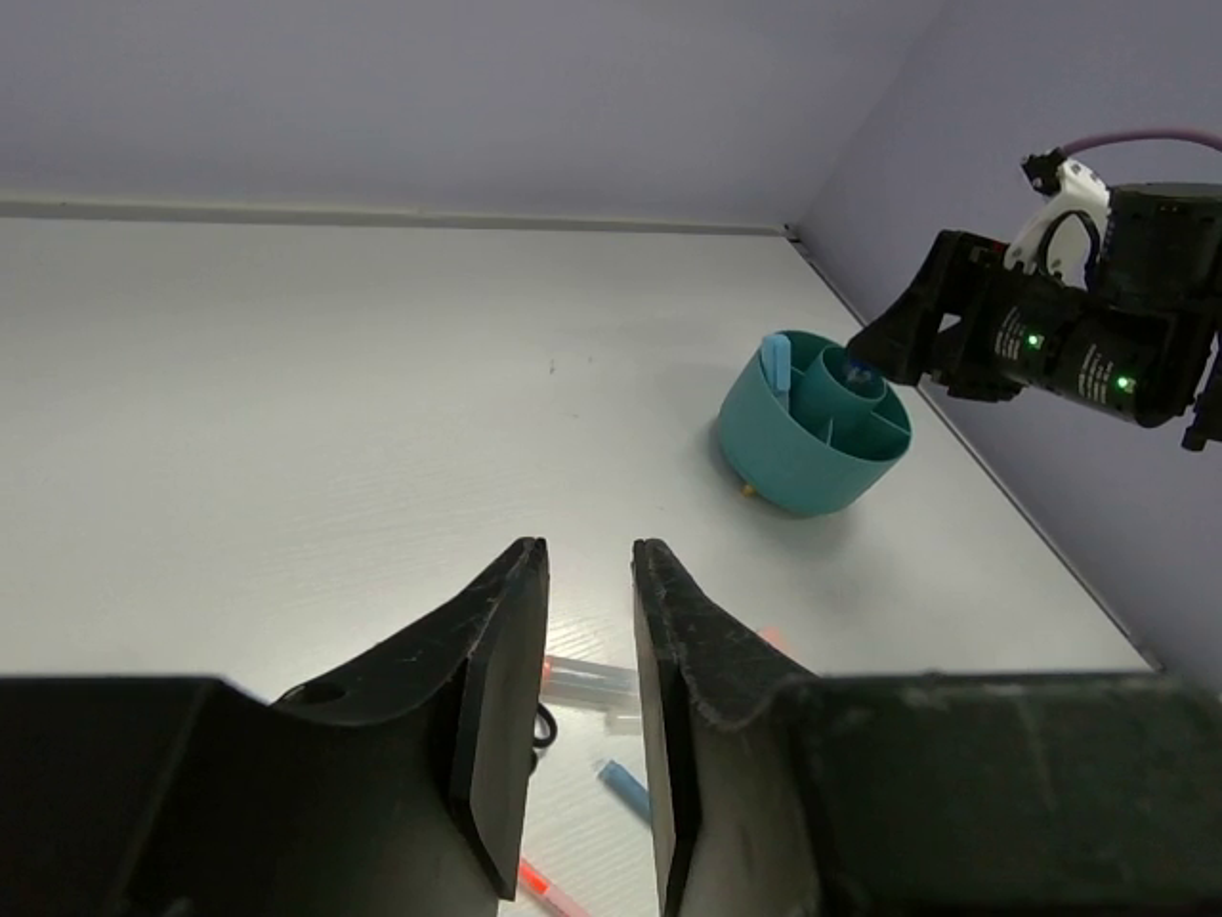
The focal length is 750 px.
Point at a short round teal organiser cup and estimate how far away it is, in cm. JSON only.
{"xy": [812, 447], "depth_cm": 56.4}
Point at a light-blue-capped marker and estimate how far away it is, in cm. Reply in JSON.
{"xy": [613, 772], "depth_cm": 43.3}
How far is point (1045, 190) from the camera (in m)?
0.443
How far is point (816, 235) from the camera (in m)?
1.020
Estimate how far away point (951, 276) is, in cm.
45.4
